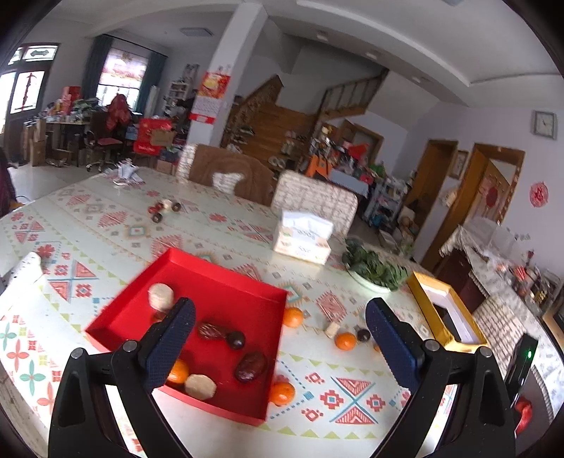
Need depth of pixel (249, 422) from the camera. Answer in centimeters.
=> I'd estimate 17.2 cm.
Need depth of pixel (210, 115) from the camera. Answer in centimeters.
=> I'd estimate 225.1 cm.
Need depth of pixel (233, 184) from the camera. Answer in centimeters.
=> I'd estimate 98.5 cm.
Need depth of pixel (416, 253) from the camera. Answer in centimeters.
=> I'd estimate 286.7 cm.
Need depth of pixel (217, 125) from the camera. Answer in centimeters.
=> I'd estimate 242.1 cm.
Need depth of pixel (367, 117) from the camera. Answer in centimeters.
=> I'd estimate 416.3 cm.
